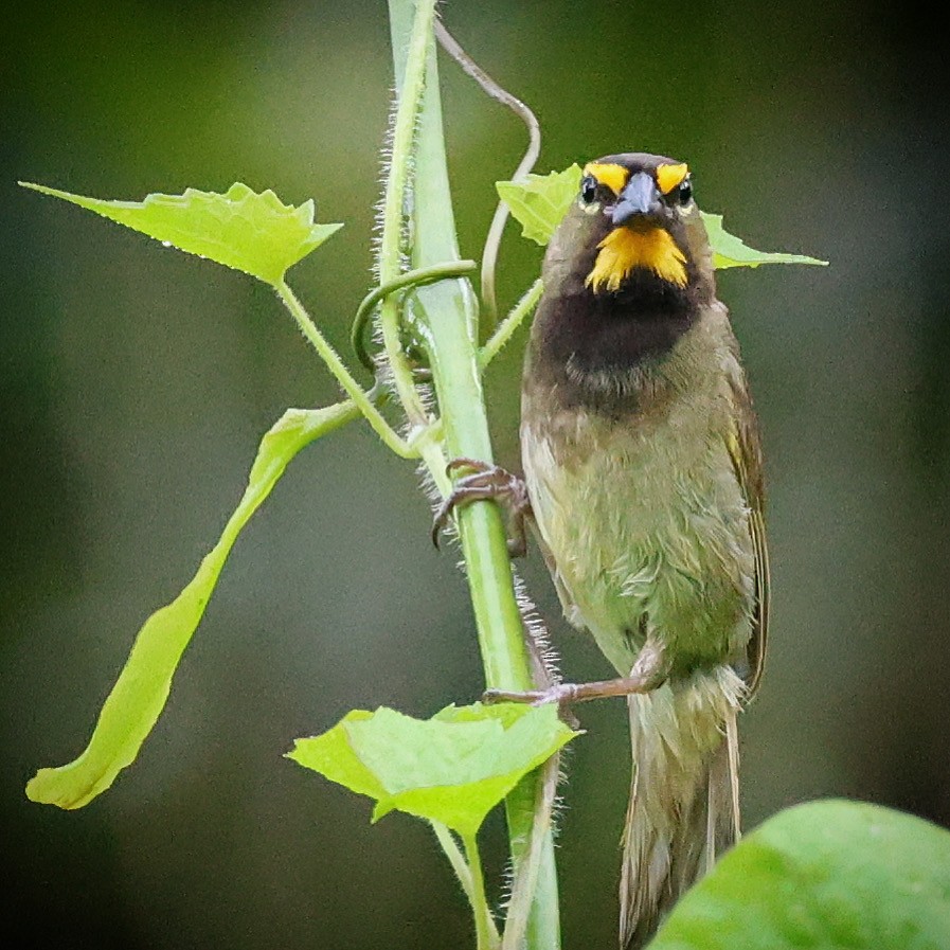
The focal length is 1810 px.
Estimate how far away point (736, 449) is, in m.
0.258
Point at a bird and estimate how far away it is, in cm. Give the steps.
Pixel: (646, 508)
Opposite edges: (614, 159), (646, 940)
Size in pixels = sqrt((646 - 614)^2 + (940 - 159)^2) = 782 px
Actual size ≈ 10.8 cm
Distance = focal length * actual size / size in pixels = 1810 * 10.8 / 782 = 25.0 cm
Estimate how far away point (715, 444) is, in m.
0.254
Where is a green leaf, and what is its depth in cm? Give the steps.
Pixel: (176, 630)
Opposite edges: (61, 805), (347, 401)
Size in pixels = sqrt((347 - 61)^2 + (805 - 401)^2) = 495 px
Actual size ≈ 5.4 cm
Distance = focal length * actual size / size in pixels = 1810 * 5.4 / 495 = 19.7 cm
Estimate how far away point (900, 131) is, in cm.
26.4
